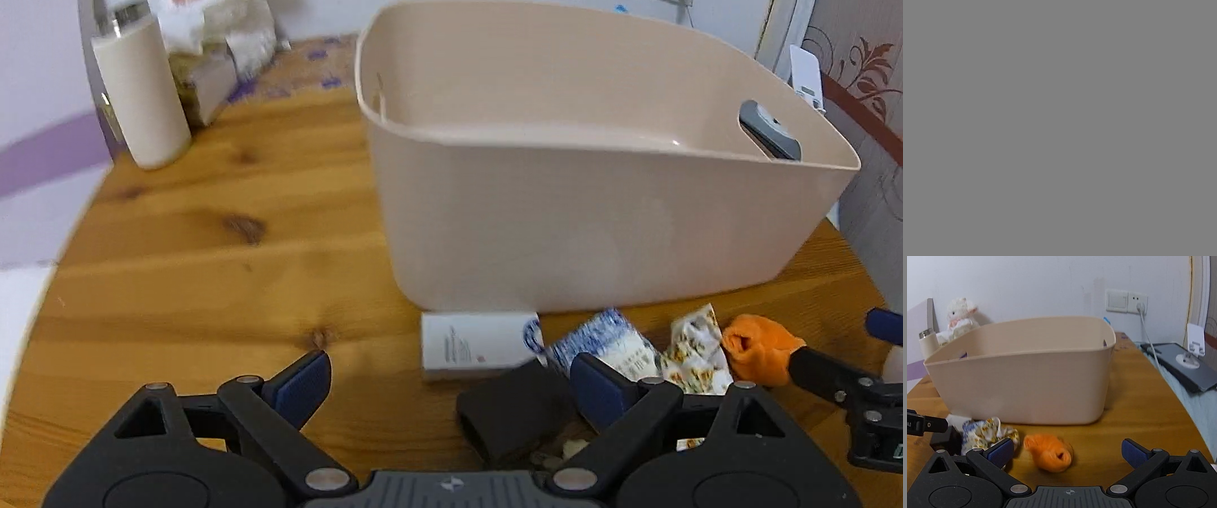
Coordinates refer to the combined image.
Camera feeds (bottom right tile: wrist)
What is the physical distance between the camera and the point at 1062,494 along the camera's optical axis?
5.0 centimetres

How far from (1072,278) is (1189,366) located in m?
0.52

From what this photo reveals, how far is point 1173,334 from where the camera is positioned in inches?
24.64

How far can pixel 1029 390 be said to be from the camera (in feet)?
0.62

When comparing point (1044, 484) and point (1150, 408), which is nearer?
point (1044, 484)

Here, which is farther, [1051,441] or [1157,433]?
[1157,433]

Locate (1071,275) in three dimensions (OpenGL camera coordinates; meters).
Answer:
(0.030, 0.402, -0.543)

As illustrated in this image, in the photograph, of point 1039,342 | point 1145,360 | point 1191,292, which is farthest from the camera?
point 1191,292

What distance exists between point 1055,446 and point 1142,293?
2.162 feet

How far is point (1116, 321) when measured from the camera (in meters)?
0.63

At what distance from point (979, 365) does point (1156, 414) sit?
0.866 ft

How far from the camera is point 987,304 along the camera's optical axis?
1.990 ft

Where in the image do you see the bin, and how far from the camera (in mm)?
(1026, 382), 185 mm

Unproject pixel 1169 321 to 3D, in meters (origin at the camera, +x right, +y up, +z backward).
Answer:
(0.461, 0.277, -0.598)

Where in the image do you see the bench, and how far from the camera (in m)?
(1127, 423), 0.231 m

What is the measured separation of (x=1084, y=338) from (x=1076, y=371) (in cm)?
18.9

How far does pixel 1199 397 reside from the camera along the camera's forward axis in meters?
0.39

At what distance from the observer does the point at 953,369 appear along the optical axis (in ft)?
0.60

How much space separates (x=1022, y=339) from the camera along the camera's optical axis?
36.3cm
